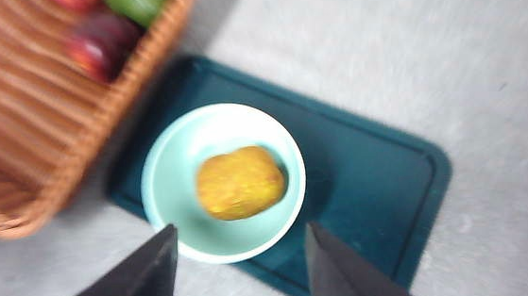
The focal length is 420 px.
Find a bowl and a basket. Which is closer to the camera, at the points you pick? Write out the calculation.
Bowl: pixel (174, 203), depth ≈ 34.4 cm
Basket: pixel (16, 147), depth ≈ 40.8 cm
Depths: 34.4 < 40.8
Closer: bowl
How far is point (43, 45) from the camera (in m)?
0.443
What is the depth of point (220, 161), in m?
0.334
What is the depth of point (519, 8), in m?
0.392
